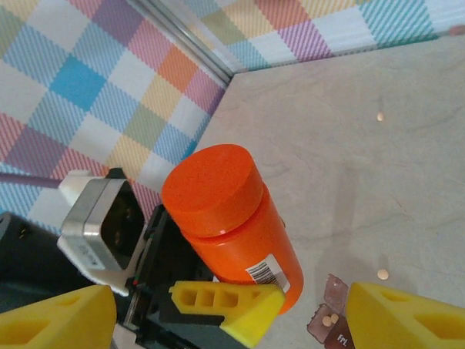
Query: Sweeping right in the camera image, does the gripper travel away from or toward the strip at pixel <339, 337>?
Options: away from | toward
Result: toward
Query: After a horizontal flip of the image, would the bottle at pixel <228, 219> sit on the left side of the strip at pixel <339, 337>?
Options: yes | no
Result: no
Query: In a top-to-bottom list of what's in the photo, would the strip at pixel <339, 337> be placed after the bottle at pixel <228, 219>?
Options: yes | no
Result: yes
